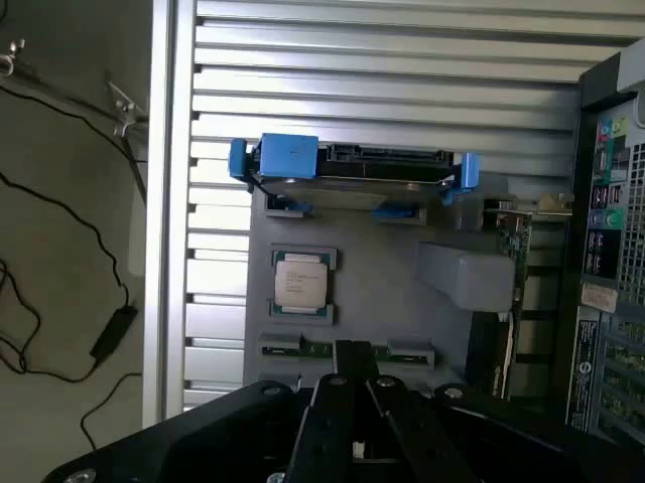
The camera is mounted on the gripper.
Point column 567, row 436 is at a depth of 3 inches.
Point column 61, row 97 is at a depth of 27 inches.
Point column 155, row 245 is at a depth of 14 inches.
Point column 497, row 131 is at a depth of 13 inches.
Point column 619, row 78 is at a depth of 11 inches.
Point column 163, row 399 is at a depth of 14 inches.
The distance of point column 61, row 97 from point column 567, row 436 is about 33 inches.
